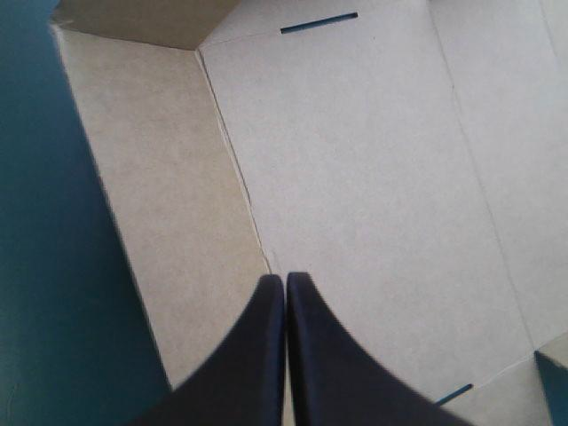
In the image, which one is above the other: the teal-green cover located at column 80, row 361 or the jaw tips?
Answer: In the image, the jaw tips are above the teal-green cover located at column 80, row 361.
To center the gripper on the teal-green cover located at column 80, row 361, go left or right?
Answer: The teal-green cover located at column 80, row 361? left.
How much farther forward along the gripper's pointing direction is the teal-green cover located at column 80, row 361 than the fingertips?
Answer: Looks like 96 mm.
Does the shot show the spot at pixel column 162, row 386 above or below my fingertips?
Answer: The spot at pixel column 162, row 386 appears below the fingertips in the shot.
